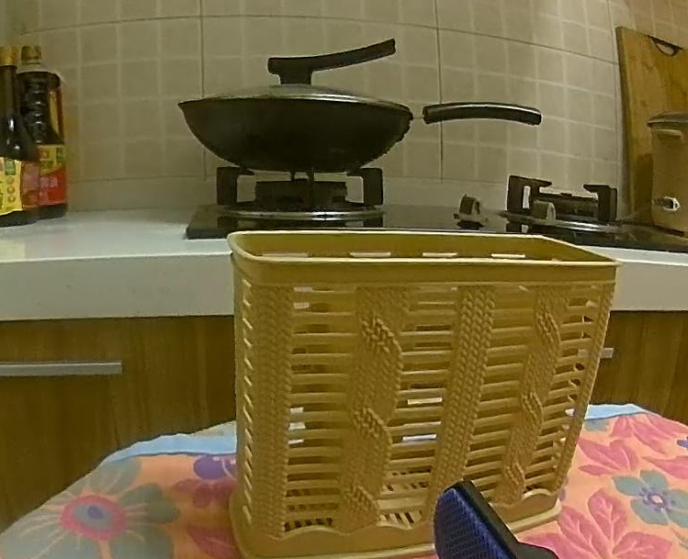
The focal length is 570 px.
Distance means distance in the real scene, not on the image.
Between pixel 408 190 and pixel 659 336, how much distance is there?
0.61 m

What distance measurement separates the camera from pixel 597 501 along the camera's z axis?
0.30 metres

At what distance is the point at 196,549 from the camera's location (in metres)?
0.24

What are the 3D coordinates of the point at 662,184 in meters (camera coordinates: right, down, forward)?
(0.652, -0.201, 0.998)

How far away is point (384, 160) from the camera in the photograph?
1059 mm

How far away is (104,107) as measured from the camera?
3.028 feet

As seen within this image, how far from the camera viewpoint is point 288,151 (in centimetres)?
67.5

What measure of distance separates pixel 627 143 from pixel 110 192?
111.3cm

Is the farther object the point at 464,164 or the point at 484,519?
the point at 464,164

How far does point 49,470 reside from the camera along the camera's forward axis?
0.44 m

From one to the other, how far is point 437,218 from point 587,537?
49.3 centimetres

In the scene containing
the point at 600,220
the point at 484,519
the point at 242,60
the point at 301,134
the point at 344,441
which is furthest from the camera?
the point at 242,60

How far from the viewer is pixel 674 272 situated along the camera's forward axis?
0.54m

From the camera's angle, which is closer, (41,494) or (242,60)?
(41,494)

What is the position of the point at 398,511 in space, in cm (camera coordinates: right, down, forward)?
(2.9, 10.6, 24.7)

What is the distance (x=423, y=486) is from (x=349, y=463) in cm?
4.2

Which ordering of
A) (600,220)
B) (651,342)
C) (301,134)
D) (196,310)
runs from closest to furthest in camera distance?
(196,310) → (651,342) → (301,134) → (600,220)

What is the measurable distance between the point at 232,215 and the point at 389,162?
45.1cm

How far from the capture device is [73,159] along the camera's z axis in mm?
924

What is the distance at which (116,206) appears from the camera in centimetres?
95.8

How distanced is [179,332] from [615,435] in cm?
35.8

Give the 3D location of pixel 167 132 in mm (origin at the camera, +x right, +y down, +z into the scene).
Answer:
(-306, -270, 959)

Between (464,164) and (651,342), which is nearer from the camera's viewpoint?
(651,342)
